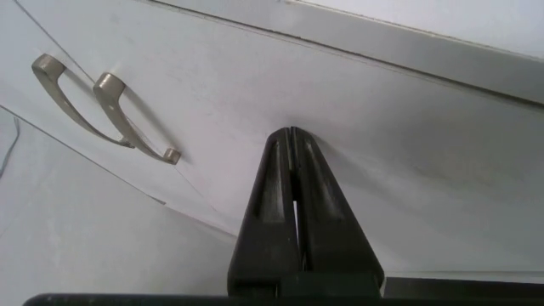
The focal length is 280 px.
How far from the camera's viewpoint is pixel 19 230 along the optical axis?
0.915m

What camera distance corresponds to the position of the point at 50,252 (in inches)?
34.80

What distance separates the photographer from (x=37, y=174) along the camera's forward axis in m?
0.987

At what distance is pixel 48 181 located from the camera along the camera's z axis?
97.4 centimetres

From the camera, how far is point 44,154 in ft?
3.340

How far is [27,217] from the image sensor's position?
3.046ft

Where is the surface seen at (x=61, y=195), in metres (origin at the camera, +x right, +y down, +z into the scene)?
(-0.717, 0.146, 0.949)

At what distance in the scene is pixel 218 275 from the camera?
0.830m

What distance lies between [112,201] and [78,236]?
0.146 m

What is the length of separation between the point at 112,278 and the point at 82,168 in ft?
1.317

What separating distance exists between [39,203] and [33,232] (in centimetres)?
9.6

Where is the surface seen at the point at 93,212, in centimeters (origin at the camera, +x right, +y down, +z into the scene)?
(-58.7, 20.0, 91.5)

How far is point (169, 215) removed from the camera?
0.891m

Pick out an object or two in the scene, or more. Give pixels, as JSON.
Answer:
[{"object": "handles", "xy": [111, 110]}]

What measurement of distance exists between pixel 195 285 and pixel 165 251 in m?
0.141
